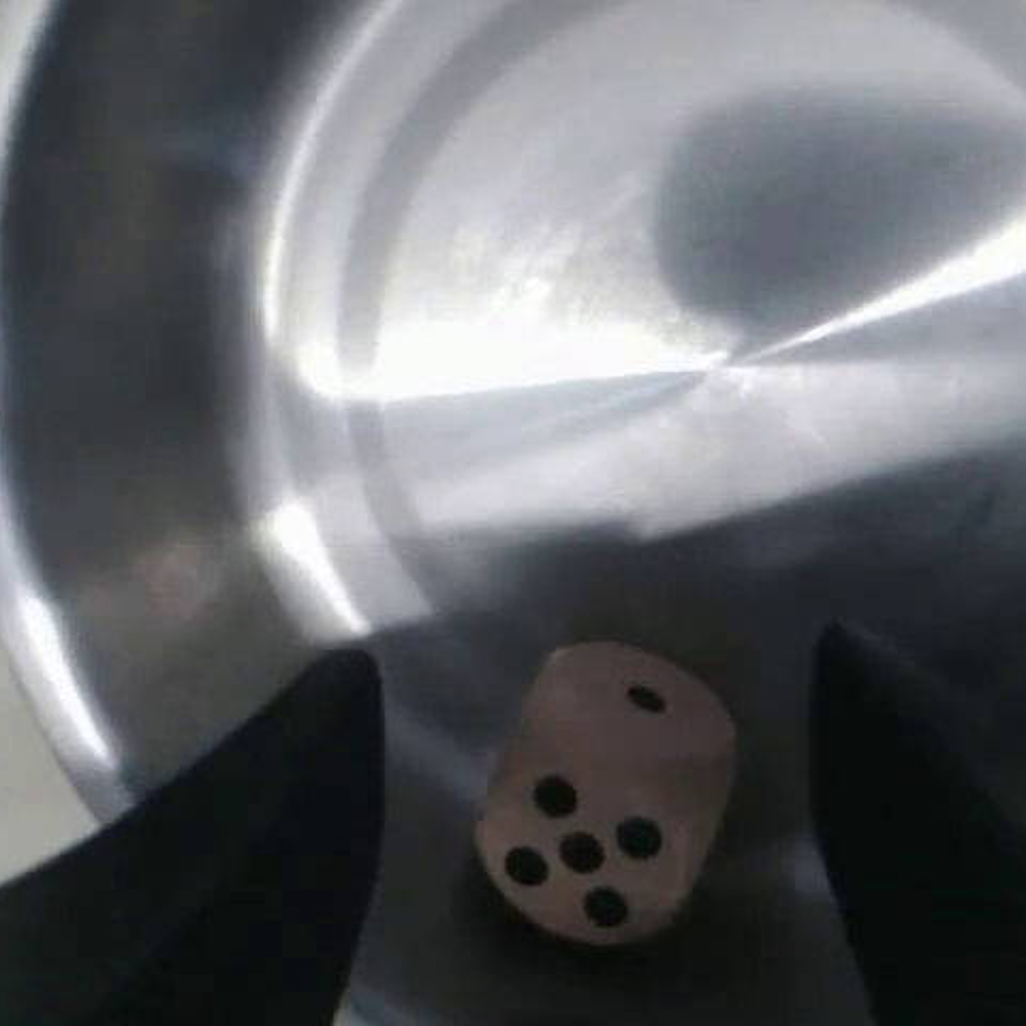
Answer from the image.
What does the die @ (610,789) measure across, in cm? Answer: 2.8 cm or so.
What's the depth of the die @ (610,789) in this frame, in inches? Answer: Estimated at 5.1 in.
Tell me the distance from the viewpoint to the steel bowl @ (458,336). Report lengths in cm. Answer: 15.9 cm or so.
